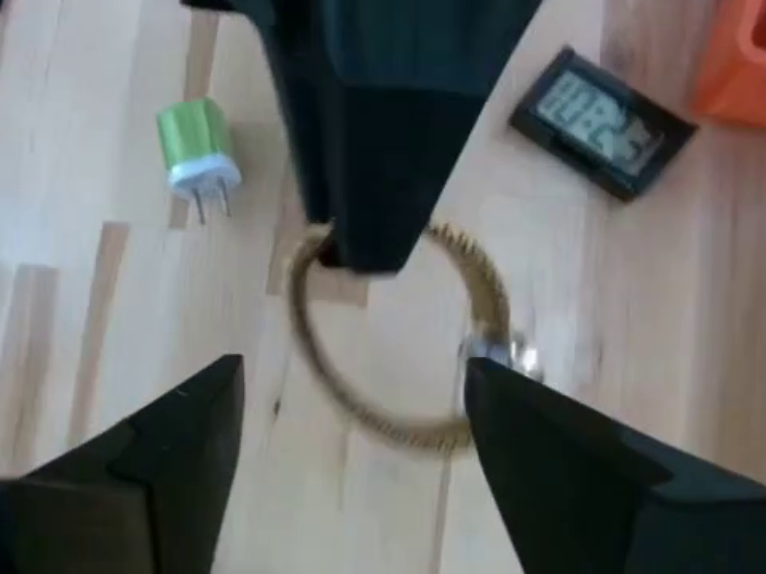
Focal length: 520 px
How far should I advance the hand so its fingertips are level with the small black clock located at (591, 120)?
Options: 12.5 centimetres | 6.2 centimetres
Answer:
12.5 centimetres
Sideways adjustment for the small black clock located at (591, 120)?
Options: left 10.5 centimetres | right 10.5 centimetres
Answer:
right 10.5 centimetres
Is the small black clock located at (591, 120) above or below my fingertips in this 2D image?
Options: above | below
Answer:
above
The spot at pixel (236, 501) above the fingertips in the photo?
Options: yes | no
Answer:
no
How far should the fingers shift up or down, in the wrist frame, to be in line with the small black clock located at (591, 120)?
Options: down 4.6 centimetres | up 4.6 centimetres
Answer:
up 4.6 centimetres
